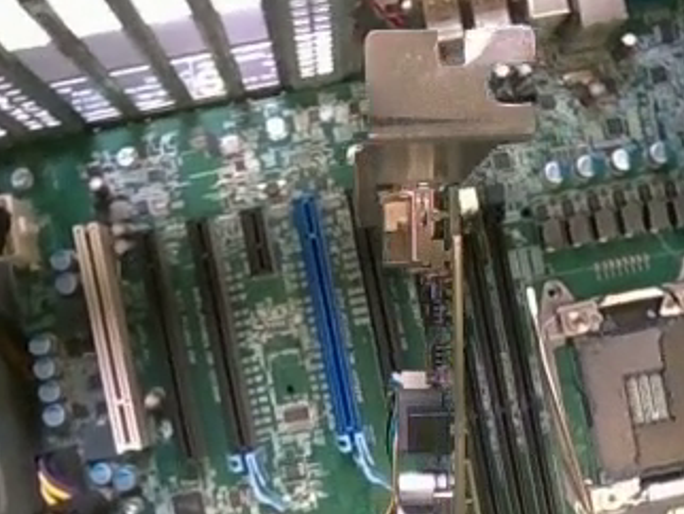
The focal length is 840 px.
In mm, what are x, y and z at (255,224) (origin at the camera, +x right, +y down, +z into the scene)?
(-32, -12, 319)

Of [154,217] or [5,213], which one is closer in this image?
[5,213]

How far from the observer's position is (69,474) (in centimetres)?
31.3

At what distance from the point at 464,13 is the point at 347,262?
0.10 metres

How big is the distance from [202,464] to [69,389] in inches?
2.31

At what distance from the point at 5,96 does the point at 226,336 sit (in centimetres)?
11.1

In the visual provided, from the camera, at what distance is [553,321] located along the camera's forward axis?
32.1 centimetres

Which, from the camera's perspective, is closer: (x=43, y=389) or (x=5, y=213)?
(x=5, y=213)

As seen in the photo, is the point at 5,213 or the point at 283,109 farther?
the point at 283,109

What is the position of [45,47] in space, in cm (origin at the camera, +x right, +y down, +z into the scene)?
(-8.7, -6.1, 25.5)

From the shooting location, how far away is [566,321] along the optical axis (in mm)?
318

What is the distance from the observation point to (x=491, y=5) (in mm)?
319

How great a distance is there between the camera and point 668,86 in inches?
13.13

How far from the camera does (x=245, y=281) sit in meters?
0.33

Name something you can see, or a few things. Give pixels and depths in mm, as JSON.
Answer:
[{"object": "motherboard", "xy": [279, 377], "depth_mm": 321}]

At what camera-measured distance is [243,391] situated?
31.8 cm

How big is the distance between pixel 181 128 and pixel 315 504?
15.5cm

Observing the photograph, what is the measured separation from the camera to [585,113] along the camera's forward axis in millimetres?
332
